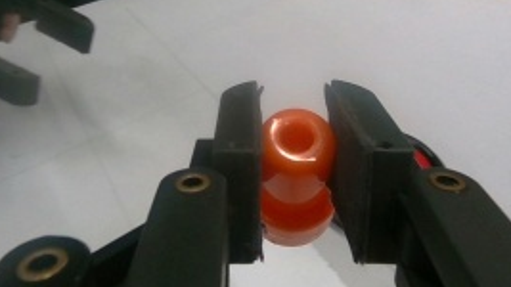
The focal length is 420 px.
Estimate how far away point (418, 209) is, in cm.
6.7
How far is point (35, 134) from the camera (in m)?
0.301
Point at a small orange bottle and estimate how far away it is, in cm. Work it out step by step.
Pixel: (299, 136)
Endpoints: (296, 246), (300, 110)
Size in pixels = √((300 − 296)² + (246 − 110)²) = 136 px
Actual size ≈ 3.2 cm
Depth = focal length × actual size / size in pixels = 420 × 3.2 / 136 = 9.9 cm
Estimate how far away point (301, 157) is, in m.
0.091
